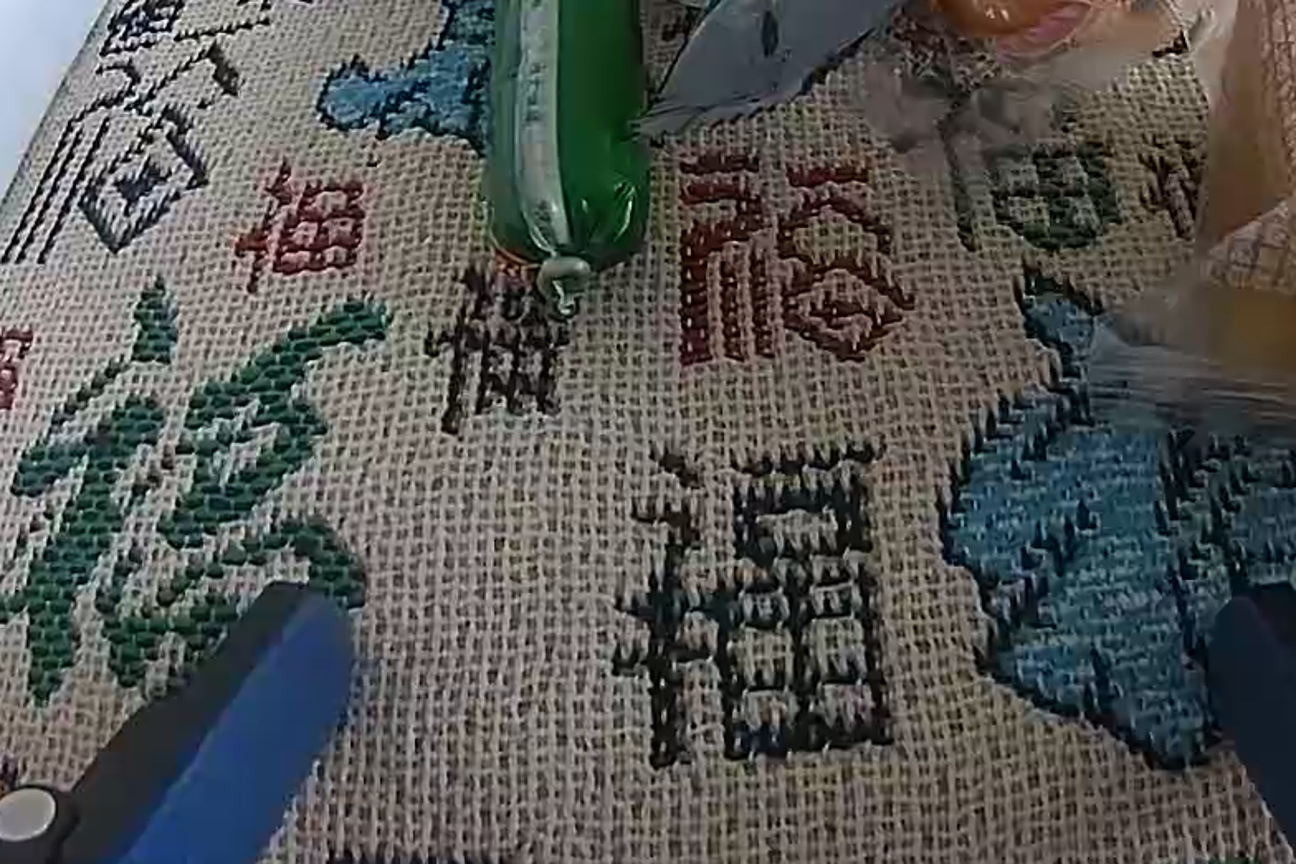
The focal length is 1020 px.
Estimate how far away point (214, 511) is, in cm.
11.8
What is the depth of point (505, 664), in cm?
10.8
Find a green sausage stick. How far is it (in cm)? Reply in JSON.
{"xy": [561, 146], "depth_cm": 12.8}
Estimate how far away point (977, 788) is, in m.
0.10
